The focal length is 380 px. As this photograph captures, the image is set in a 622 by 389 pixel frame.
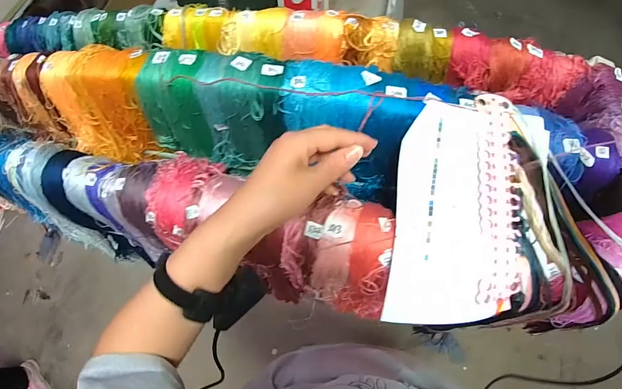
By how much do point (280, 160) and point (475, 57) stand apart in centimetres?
49.8

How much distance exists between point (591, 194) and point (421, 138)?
1.148 feet

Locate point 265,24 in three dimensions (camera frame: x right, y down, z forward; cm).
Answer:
(-8.9, -32.7, 67.1)

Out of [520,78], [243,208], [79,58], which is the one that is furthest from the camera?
[520,78]

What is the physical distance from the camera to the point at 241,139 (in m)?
0.61

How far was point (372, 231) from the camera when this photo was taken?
1.547 ft

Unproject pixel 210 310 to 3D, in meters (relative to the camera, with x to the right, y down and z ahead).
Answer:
(-0.095, 0.108, 0.333)

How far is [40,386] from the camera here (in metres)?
1.20

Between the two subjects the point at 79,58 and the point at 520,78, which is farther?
the point at 520,78

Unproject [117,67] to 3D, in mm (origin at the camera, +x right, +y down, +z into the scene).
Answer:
(-322, -213, 544)

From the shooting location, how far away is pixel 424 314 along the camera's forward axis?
17.40 inches

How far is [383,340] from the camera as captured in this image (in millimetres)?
1372

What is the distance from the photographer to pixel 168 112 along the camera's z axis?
58.9 cm

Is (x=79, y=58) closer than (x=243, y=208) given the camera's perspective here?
No

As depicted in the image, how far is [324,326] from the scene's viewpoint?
1418mm

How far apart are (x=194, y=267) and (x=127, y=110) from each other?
0.45 m

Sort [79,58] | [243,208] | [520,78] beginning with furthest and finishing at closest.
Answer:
[520,78] > [79,58] > [243,208]

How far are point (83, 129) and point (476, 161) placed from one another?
725 millimetres

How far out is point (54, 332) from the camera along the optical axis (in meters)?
1.31

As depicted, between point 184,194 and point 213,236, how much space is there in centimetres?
24.1

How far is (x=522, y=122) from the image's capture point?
18.74 inches

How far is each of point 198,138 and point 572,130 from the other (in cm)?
62.2
